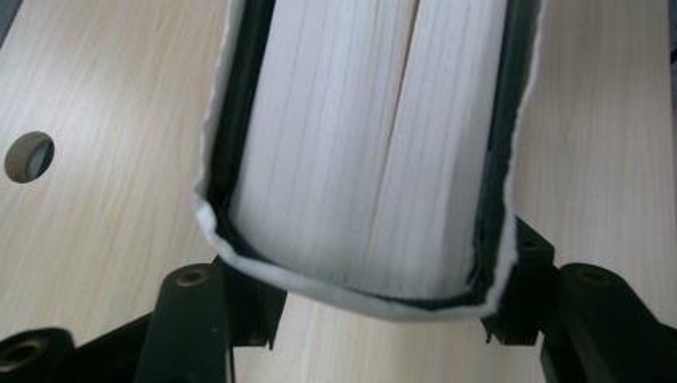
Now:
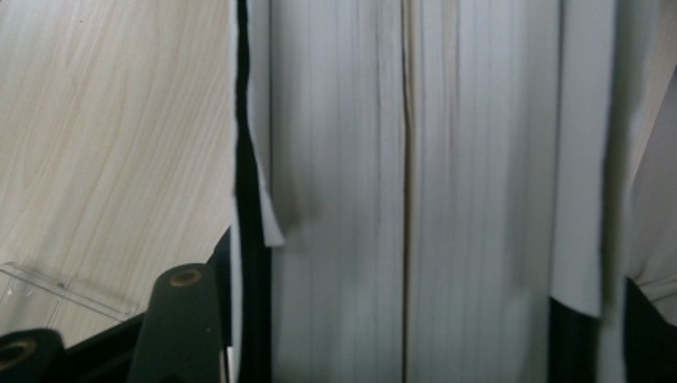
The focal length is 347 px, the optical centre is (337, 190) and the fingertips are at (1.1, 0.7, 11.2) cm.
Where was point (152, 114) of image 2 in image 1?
[179, 244]
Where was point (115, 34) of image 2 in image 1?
[143, 177]
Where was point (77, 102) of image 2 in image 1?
[110, 245]
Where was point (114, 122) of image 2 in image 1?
[144, 257]
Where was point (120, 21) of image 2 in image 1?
[147, 166]
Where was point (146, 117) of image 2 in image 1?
[173, 248]
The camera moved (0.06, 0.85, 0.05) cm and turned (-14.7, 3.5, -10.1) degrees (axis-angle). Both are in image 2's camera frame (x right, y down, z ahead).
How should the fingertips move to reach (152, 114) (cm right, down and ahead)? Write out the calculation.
In image 1: (179, 244)
Lens distortion: small, but the shift is too small to rely on once the turn is undone
Depth ≈ 26.0 cm
Right of the camera ≈ -14.0 cm
Down from the camera ≈ -5.8 cm
Offset = (right, down, depth) - fingertips = (-14.0, -5.8, 26.0) - (1.1, 0.7, 11.2) = (-15.1, -6.5, 14.8) cm
Between the fingers? no
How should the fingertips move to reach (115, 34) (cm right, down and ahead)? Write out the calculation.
In image 1: (143, 177)
Lens distortion: small
With the camera's turn undone = (143, 177) rotated by (14.7, -3.5, 10.1) degrees = (116, 43)
Disparity in y = 43 - 34 = 9 px, too small to triangulate
Depth ≈ 26.3 cm
Right of the camera ≈ -17.0 cm
Down from the camera ≈ -12.0 cm
Offset = (right, down, depth) - fingertips = (-17.0, -12.0, 26.3) - (1.1, 0.7, 11.2) = (-18.1, -12.7, 15.1) cm
Between the fingers? no
